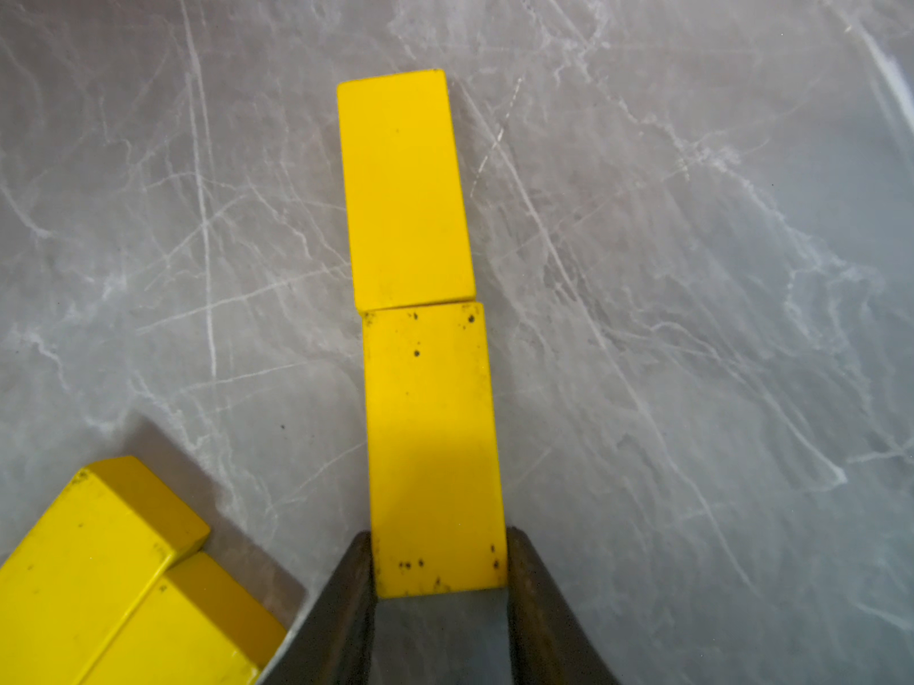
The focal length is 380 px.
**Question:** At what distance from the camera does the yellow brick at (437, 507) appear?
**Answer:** approximately 0.089 meters

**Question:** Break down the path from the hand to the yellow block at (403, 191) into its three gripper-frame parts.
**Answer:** left by 0.011 meters; up by 0.074 meters; forward by 0.045 meters

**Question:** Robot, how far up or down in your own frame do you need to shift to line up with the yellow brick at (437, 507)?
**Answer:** up by 0.015 meters

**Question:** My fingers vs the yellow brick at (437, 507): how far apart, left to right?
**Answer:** left by 0.002 meters

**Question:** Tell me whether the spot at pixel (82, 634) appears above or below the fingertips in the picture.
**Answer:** below

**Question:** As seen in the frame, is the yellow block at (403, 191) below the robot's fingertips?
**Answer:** no

